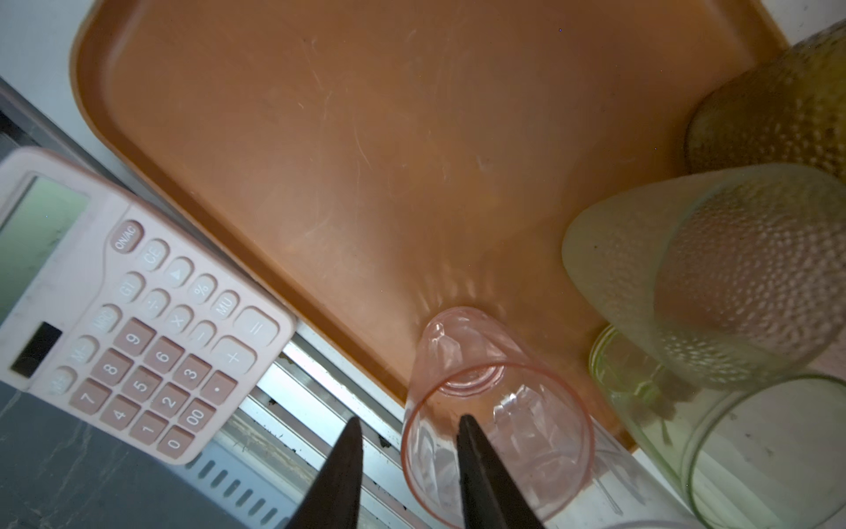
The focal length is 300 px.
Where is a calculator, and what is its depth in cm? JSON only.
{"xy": [137, 311], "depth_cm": 16.2}
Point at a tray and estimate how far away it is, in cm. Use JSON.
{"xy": [320, 137], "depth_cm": 16.4}
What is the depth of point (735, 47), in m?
0.157
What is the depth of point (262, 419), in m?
0.201
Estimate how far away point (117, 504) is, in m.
0.208
